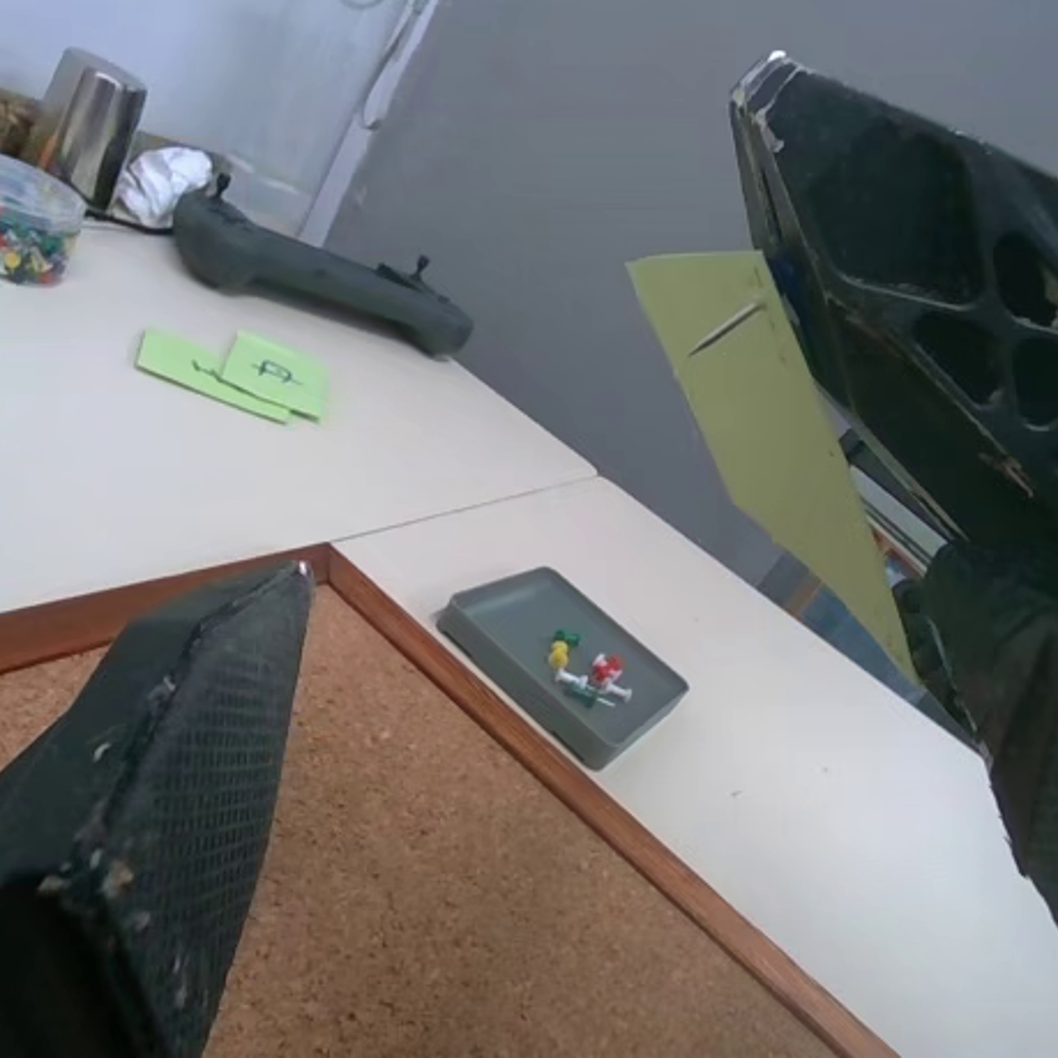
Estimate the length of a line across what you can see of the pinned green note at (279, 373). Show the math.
Real size ~ 5.7 cm
Edge pixels: (228, 353), (326, 393)
Apparent size = sqrt((326 - 228)**2 + (393 - 353)**2) = 106 px
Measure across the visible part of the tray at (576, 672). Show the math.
Real size ~ 9.3 cm
Edge pixels: (479, 588), (646, 732)
Apparent size = sqrt((646 - 479)**2 + (732 - 588)**2) = 221 px
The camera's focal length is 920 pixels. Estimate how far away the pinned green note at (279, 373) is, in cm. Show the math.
Depth = focal length * real size / apparent size = 920 * 5.7 / 106 = 49.5 cm
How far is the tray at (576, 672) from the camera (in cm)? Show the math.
Depth = focal length * real size / apparent size = 920 * 9.3 / 221 = 38.7 cm
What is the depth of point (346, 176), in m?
0.878
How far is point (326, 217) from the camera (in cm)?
89.4
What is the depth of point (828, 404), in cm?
9.5
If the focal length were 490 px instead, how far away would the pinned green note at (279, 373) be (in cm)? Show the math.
Depth = focal length * real size / apparent size = 490 * 5.7 / 106 = 26.3 cm
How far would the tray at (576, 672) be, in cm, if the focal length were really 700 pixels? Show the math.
Depth = focal length * real size / apparent size = 700 * 9.3 / 221 = 29.5 cm
